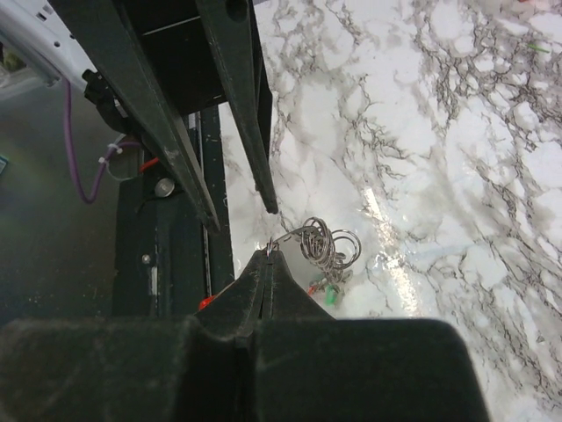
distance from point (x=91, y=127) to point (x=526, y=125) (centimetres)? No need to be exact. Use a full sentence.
A string stretched from point (x=91, y=127) to point (x=526, y=125) would measure 63 cm.
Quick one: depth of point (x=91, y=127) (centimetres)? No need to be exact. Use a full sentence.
Point (x=91, y=127) lies at roughly 58 cm from the camera.
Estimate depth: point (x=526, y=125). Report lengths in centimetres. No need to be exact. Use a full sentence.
Looking through the camera, point (x=526, y=125) is about 38 cm away.
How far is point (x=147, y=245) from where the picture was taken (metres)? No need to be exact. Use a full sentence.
Point (x=147, y=245) has a depth from the camera of 0.45 m.
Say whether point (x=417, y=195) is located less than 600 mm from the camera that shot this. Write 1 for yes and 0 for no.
1
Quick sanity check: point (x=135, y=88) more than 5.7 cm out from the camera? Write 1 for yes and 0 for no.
1
